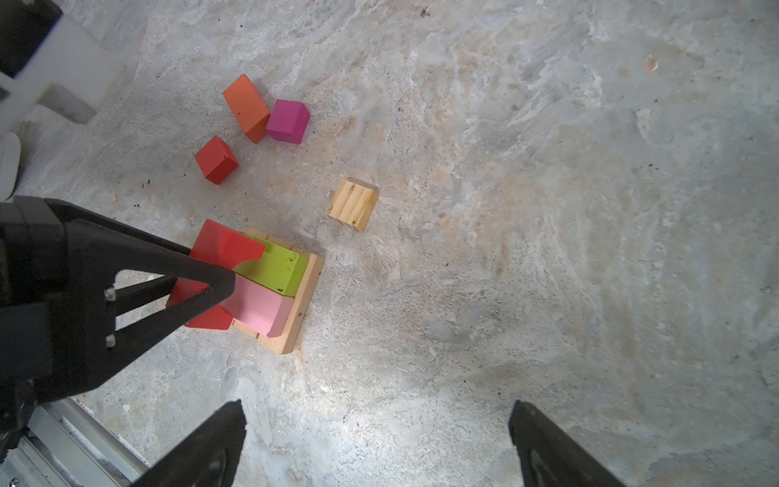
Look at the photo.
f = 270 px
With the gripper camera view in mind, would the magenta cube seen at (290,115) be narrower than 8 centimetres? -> yes
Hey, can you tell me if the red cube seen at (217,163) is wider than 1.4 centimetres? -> yes
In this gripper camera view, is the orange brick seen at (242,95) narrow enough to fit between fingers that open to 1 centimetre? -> no
